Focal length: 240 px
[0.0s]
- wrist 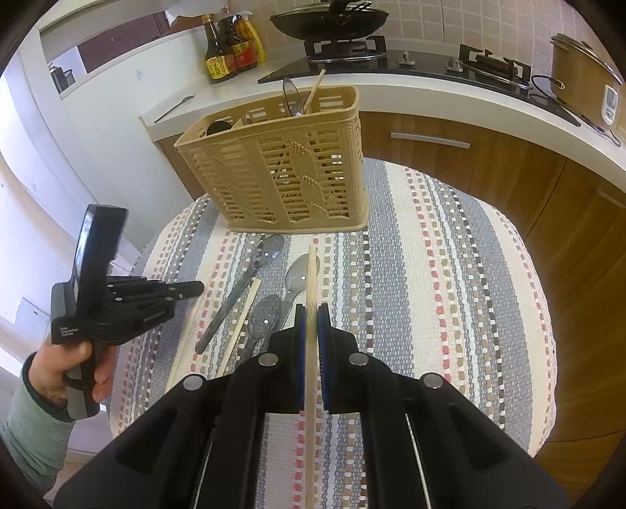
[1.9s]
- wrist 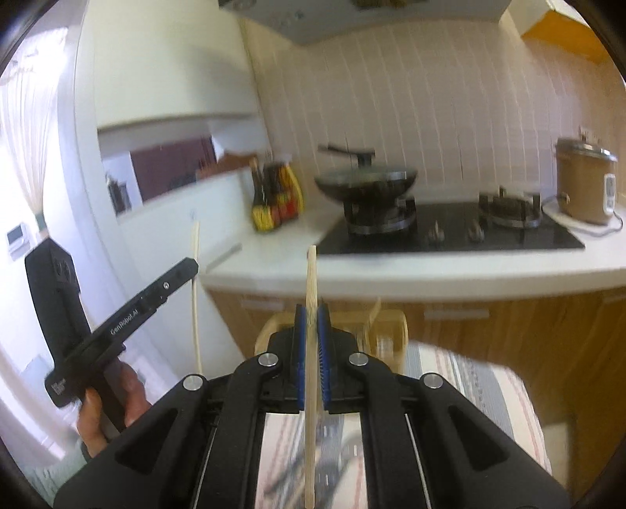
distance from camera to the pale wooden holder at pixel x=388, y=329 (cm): 28.6
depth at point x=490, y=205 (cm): 54.9
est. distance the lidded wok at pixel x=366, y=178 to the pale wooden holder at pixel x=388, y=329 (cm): 38.6
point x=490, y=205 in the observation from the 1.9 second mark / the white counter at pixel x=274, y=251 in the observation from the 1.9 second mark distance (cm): 66.0
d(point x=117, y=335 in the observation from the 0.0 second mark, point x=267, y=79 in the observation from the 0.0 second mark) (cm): 52.2
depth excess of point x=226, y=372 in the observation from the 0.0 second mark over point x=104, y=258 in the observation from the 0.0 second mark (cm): 7.9
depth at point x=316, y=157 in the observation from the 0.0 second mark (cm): 19.7
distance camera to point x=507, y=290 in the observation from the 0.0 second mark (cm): 18.7
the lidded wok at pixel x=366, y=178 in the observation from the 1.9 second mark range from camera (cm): 55.1
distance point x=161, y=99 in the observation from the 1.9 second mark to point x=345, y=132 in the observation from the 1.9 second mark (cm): 70.5
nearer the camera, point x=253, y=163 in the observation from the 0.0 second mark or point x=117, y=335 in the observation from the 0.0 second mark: point x=117, y=335 in the observation from the 0.0 second mark
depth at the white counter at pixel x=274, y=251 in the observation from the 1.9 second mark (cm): 70.1
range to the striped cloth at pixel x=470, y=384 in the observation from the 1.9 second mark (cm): 27.5
